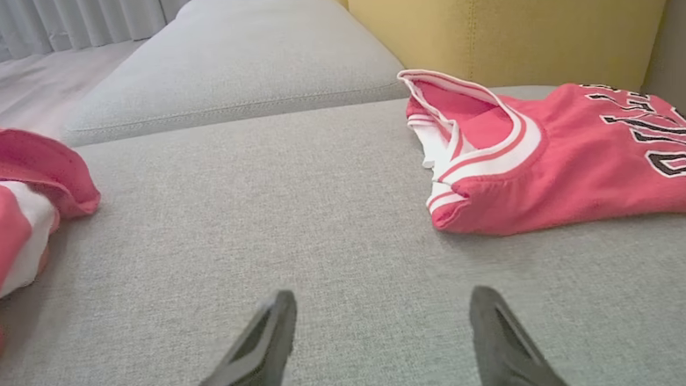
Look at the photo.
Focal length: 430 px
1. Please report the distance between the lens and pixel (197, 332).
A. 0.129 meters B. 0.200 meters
B
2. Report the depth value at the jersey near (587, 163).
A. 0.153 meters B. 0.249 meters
B
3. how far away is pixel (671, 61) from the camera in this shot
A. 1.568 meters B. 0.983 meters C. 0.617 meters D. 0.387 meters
C
